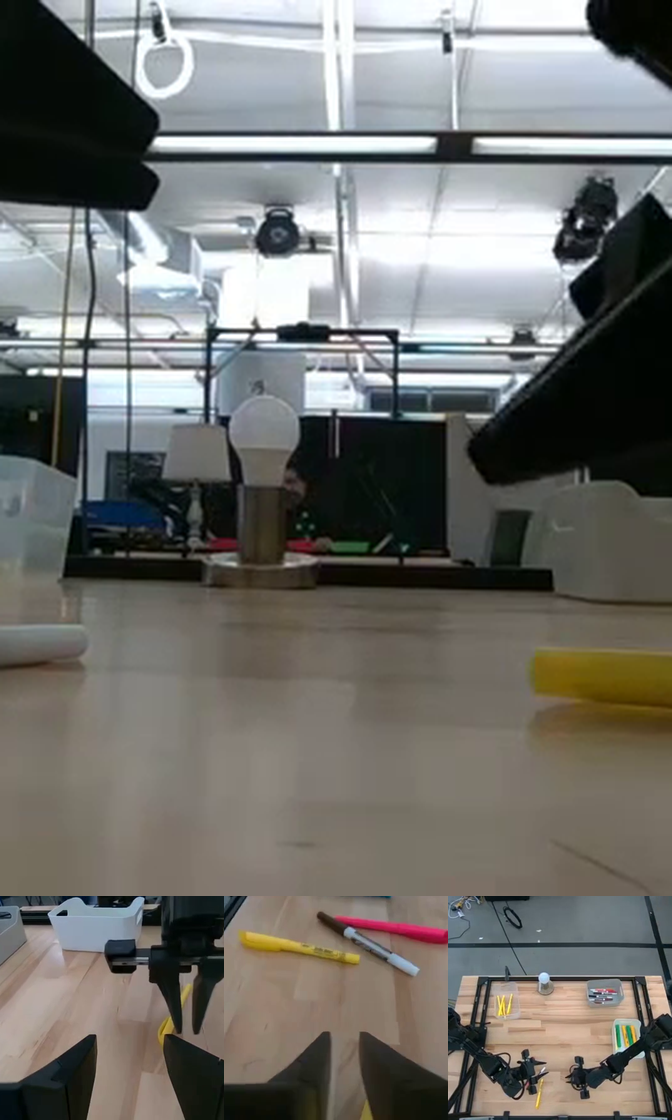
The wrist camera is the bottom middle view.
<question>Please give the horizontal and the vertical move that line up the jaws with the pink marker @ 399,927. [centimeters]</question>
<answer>The alignment correction needed for the pink marker @ 399,927 in the tool frame is 7.1 centimeters right and 5.4 centimeters up.</answer>
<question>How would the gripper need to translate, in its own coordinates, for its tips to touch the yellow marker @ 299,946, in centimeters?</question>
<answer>Expressed in the hand's own frame, the displacement to the yellow marker @ 299,946 is 3.8 centimeters left, 3.6 centimeters up and 12.6 centimeters forward.</answer>
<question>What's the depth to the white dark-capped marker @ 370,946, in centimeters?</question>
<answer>The white dark-capped marker @ 370,946 sits 21.5 centimeters from the camera.</answer>
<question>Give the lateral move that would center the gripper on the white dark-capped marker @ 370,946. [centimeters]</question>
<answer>The lateral shift required before the jaws line up with the white dark-capped marker @ 370,946 is 3.5 centimeters right.</answer>
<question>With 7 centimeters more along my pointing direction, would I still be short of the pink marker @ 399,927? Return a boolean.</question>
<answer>True</answer>
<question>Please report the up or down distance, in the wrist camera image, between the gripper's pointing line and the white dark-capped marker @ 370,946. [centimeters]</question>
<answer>In the gripper frame, the vertical correction needed to align with the white dark-capped marker @ 370,946 is 3.6 centimeters up.</answer>
